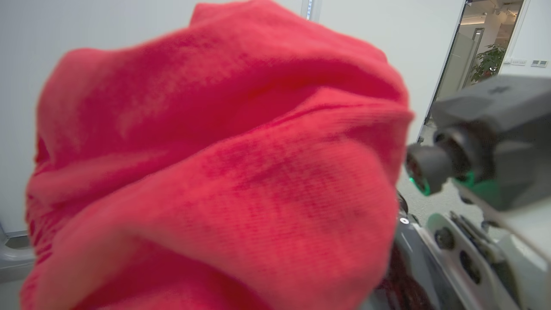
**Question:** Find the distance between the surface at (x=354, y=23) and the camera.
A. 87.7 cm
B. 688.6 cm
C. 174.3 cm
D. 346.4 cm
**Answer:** A

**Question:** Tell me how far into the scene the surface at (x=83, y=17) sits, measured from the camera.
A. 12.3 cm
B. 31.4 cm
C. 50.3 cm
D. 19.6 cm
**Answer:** C

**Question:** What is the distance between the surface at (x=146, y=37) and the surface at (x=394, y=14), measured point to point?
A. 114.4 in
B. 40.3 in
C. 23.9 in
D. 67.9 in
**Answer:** B

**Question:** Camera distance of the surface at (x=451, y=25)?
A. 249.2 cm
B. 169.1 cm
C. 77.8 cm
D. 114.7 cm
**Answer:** D

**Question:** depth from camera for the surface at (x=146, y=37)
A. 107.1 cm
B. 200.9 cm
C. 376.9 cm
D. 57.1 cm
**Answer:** D

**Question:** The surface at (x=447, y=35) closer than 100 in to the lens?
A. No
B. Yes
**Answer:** B

